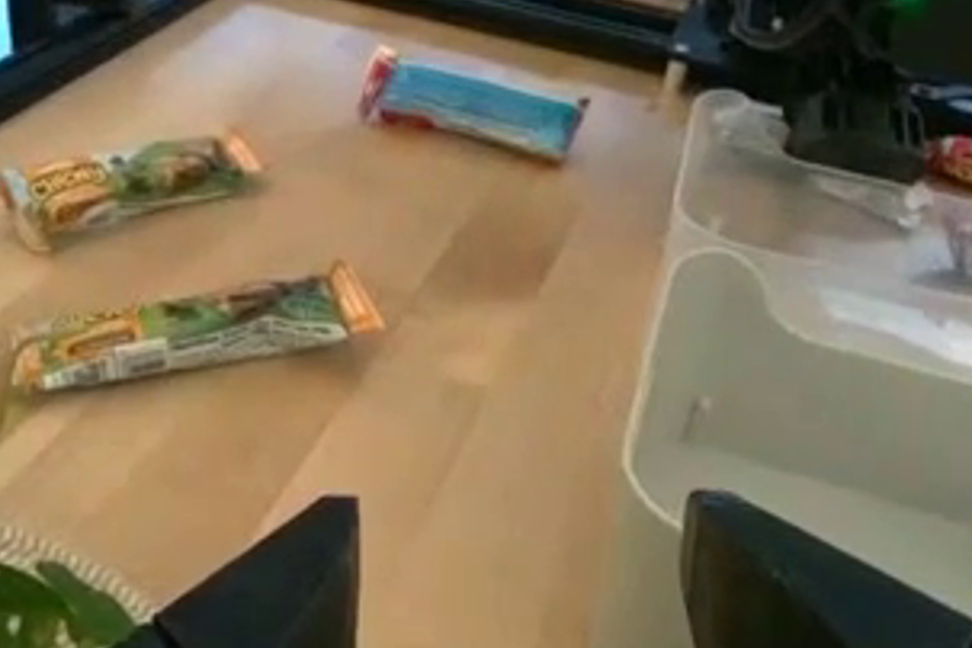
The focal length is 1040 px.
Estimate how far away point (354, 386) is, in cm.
39.6
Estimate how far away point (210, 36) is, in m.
0.646
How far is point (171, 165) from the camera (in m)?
0.473
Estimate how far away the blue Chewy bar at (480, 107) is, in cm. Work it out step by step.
Real span ~ 11.6 cm
Opposite edges: (368, 82), (574, 128)
Apparent span = sqrt((574 - 368)**2 + (128 - 82)**2) = 211 px
Distance = focal length * real span / apparent span = 1040 * 11.6 / 211 = 57.2 cm
